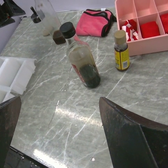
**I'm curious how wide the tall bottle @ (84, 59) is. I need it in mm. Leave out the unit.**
59

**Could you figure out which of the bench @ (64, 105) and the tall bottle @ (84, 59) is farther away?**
bench

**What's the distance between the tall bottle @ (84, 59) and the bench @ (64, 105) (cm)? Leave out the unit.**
20.3

